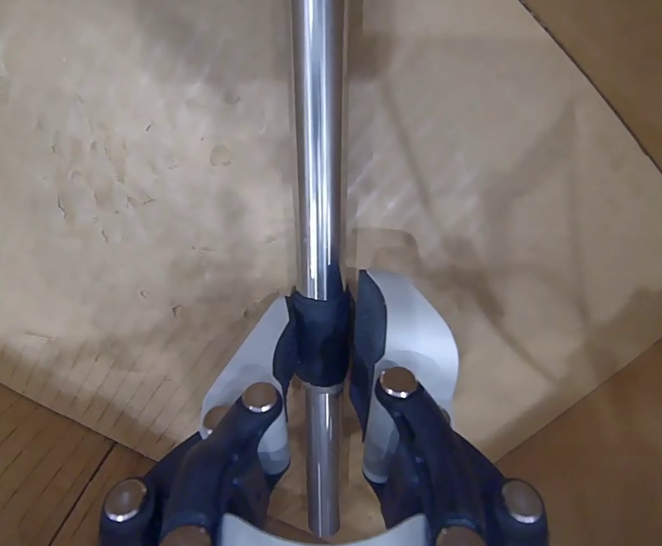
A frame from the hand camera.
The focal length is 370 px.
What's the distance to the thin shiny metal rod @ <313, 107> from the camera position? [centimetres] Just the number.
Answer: 9.2
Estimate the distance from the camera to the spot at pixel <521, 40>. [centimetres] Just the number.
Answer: 10.3
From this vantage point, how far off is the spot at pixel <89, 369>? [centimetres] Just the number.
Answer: 15.1
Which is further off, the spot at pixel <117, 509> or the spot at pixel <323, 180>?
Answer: spot at pixel <323, 180>
